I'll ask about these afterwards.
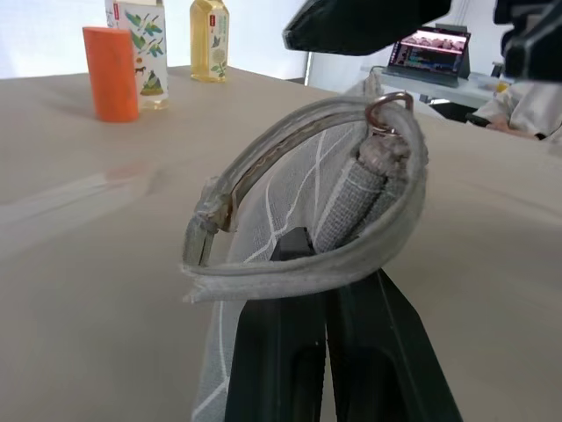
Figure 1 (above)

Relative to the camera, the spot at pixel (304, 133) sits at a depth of 11.5 cm.
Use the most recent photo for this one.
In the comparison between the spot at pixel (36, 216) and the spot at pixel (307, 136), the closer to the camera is the spot at pixel (307, 136).
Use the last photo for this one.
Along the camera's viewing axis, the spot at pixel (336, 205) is 7.0 cm out.
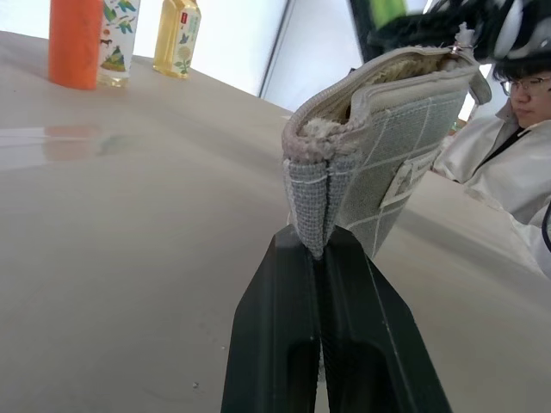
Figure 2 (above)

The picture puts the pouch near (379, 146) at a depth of 10.4 cm.
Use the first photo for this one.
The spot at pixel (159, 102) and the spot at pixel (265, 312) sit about 46.2 cm from each other.
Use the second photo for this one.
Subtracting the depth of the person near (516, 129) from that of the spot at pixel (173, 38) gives -31.2 cm.
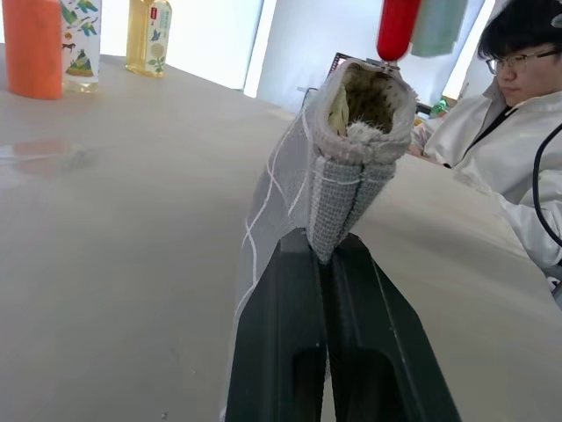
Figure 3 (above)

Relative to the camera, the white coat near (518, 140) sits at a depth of 86.3 cm.
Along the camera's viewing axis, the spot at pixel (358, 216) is 7.2 cm out.
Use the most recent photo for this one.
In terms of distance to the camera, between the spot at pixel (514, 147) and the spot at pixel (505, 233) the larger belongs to the spot at pixel (514, 147).
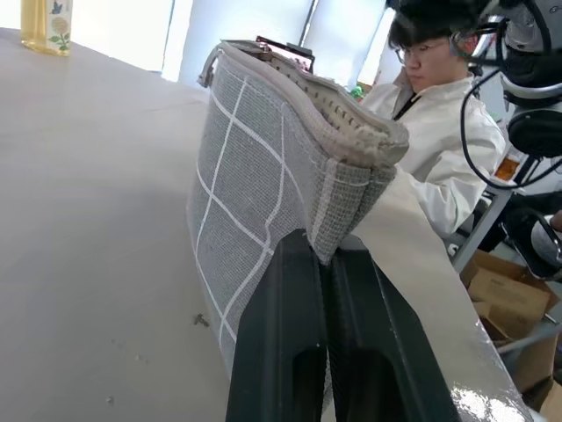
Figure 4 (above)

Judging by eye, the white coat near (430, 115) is 94.8 cm from the camera.
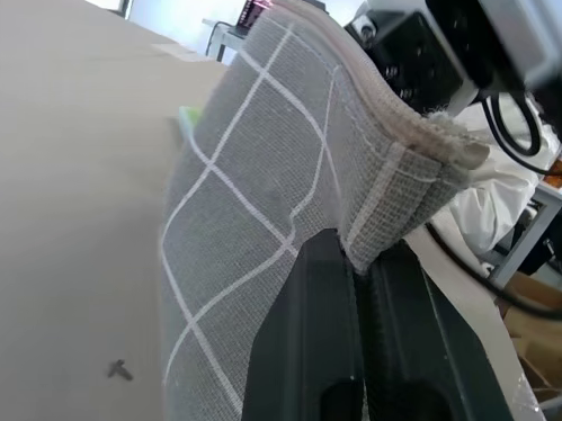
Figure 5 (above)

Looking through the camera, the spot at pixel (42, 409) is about 12.3 cm away.
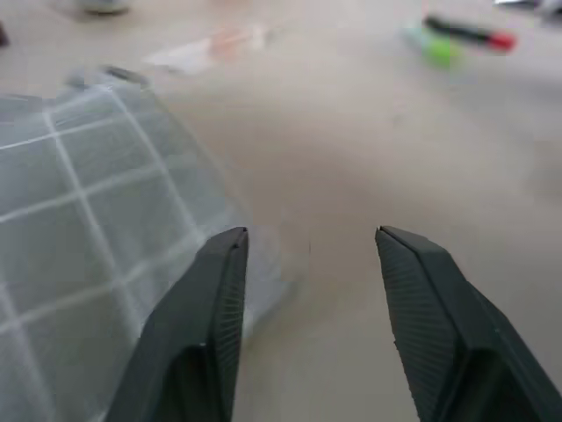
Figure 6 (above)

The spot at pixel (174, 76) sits 28.6 cm from the camera.
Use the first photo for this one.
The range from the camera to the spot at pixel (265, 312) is 6.2 cm.
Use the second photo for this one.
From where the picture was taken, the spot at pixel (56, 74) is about 38.0 cm away.
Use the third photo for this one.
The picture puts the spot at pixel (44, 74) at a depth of 36.7 cm.
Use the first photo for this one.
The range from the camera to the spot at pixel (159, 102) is 46.2 cm.
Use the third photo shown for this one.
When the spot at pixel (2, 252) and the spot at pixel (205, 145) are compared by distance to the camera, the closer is the spot at pixel (2, 252).
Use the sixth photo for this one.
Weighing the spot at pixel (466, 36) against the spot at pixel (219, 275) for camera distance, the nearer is the spot at pixel (219, 275).
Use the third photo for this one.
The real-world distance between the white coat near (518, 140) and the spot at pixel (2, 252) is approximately 103.2 cm.
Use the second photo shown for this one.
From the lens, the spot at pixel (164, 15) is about 61.2 cm away.
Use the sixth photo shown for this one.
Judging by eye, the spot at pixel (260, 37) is 37.6 cm from the camera.
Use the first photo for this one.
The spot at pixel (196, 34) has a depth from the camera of 61.8 cm.
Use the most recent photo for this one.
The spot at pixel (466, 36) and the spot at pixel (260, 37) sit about 28.1 cm from each other.
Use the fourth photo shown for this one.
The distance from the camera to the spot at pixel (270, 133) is 12.7 cm.
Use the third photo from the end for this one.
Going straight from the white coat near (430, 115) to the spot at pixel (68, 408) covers 101.9 cm.
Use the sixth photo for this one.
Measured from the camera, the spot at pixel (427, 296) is 6.8 cm away.
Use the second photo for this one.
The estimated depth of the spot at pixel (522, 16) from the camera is 21.8 cm.
